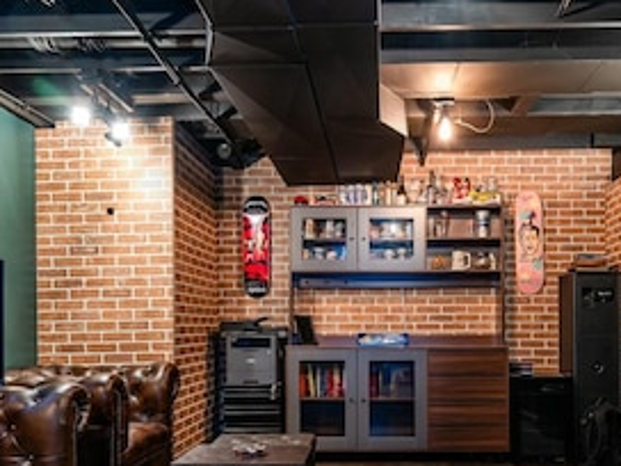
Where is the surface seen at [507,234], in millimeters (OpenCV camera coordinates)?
(1846, 27, 5715)

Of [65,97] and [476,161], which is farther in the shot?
[476,161]

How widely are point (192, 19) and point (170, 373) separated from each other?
2.39 metres

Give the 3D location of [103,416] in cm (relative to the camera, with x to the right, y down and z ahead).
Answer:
(-119, 108, 363)

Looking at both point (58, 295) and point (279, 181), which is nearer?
point (58, 295)

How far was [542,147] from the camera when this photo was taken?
5.76m

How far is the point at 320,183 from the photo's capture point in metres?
5.33

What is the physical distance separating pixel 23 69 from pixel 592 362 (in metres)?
4.68

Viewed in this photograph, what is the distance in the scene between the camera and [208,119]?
4.93m

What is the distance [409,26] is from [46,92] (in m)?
2.76

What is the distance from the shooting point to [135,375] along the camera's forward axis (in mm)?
4539

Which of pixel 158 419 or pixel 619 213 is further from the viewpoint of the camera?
pixel 619 213

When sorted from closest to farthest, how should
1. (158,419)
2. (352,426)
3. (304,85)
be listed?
(304,85)
(158,419)
(352,426)

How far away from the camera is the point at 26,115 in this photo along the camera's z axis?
16.6ft

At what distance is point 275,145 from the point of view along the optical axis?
4.39 meters

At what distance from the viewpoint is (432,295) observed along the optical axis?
5.77 meters

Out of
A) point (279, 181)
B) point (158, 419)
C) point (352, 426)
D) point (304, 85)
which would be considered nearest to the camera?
point (304, 85)

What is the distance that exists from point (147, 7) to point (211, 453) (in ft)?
7.75

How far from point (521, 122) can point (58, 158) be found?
371cm

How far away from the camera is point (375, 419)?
17.3 feet

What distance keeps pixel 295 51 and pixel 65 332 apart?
3144mm

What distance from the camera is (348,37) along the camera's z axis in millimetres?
2964

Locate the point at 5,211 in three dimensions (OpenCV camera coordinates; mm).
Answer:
(-2165, -119, 4773)
